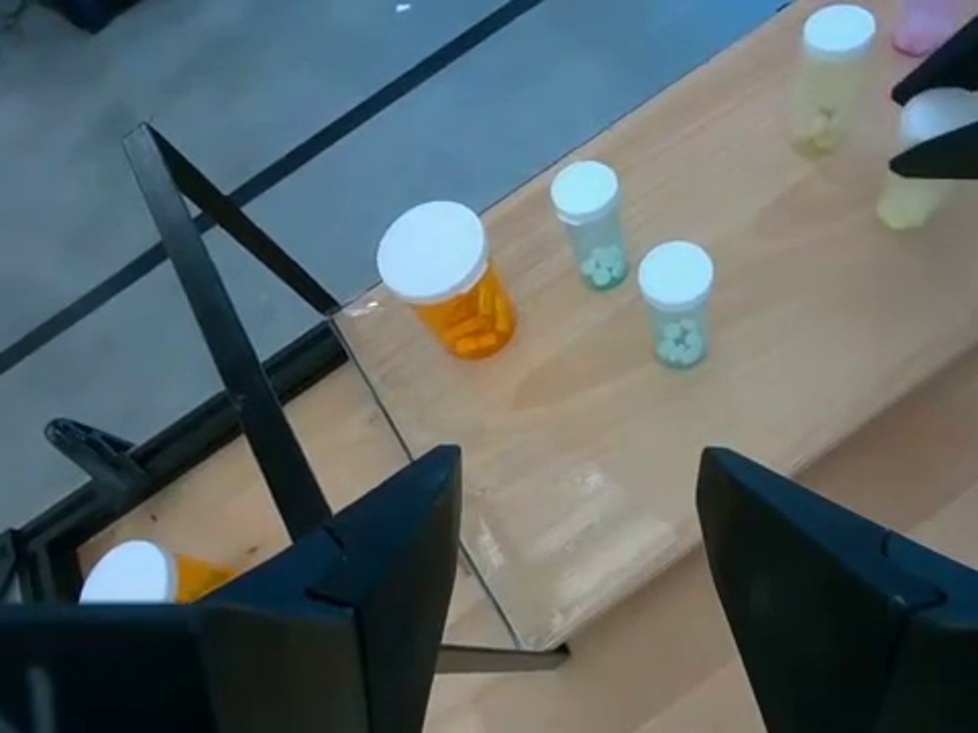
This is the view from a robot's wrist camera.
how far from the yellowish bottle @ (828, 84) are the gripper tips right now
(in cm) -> 25.0 cm from the fingertips.
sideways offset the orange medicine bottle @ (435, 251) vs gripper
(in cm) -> Maybe 4.4 cm left.
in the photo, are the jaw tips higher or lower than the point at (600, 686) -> The jaw tips are higher in the photo.
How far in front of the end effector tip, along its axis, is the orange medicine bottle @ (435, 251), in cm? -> About 16.6 cm, forward only.
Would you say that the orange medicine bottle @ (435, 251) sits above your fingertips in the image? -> Yes.
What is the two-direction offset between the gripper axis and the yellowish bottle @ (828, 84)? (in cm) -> Go 12.0 cm right and 7.6 cm up.
